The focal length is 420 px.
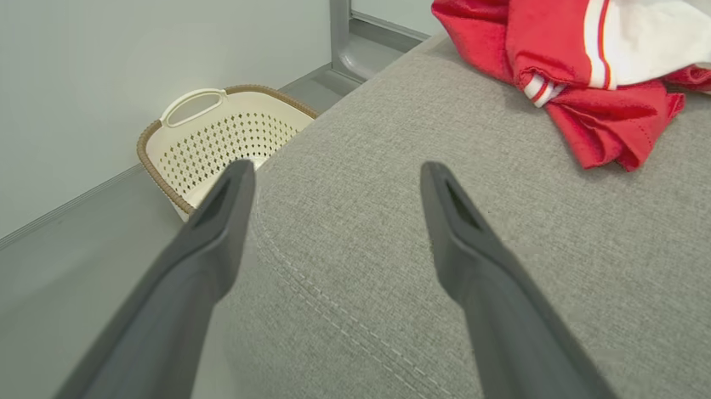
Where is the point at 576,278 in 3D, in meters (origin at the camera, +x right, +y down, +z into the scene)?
(0.100, 0.035, 0.199)

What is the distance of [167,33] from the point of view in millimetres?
546

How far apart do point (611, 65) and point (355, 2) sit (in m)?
0.892

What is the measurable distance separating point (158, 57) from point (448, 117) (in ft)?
1.531

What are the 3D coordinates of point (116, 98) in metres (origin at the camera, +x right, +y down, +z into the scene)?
(-0.330, -0.139, 0.542)

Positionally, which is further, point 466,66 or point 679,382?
point 466,66

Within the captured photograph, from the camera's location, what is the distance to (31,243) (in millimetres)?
556

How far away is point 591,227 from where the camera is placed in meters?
0.213

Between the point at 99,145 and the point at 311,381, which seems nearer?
the point at 311,381

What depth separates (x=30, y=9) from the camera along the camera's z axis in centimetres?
40.6

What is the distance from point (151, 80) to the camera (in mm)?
568

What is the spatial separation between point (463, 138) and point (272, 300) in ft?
0.482

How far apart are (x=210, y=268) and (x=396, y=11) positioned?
1.020 meters

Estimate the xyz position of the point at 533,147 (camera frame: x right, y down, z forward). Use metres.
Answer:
(0.105, -0.032, 0.250)

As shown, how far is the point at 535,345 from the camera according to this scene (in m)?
0.066

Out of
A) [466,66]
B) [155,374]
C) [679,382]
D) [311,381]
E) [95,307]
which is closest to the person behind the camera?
[155,374]

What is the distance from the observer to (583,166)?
0.751 feet

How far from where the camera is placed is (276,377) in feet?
0.711

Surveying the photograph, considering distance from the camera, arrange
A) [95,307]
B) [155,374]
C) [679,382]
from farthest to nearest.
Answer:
[95,307]
[679,382]
[155,374]

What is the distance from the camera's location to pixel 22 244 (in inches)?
21.84

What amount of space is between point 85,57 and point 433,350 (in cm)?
52.9

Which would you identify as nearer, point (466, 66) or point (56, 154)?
point (466, 66)

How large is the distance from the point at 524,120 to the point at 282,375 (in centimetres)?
20.6
